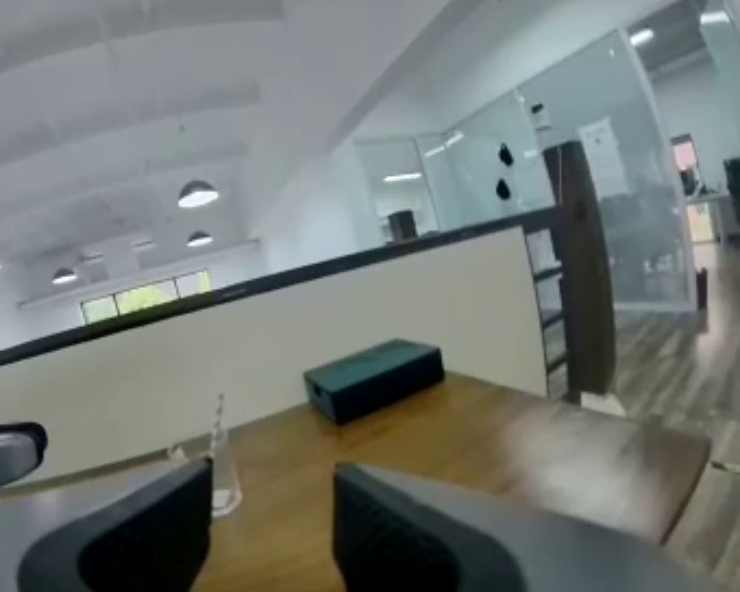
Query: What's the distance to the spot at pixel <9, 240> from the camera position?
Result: 3.00 m
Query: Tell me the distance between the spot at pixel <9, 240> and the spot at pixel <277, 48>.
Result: 4.83 m
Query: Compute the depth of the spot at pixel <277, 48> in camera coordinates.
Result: 3.07 m
